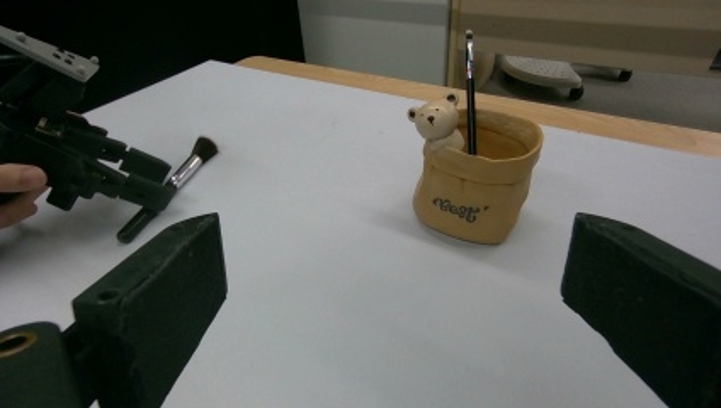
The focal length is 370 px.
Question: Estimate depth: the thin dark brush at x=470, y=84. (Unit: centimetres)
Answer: Its depth is about 26.9 centimetres.

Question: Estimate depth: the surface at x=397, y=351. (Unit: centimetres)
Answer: Its depth is about 21.6 centimetres.

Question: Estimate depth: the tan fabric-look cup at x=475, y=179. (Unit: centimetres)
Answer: Its depth is about 23.7 centimetres.

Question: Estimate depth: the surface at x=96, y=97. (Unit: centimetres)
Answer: Its depth is about 114.6 centimetres.

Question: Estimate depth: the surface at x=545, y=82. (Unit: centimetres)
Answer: Its depth is about 169.9 centimetres.

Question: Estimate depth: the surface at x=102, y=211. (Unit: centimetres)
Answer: Its depth is about 34.4 centimetres.

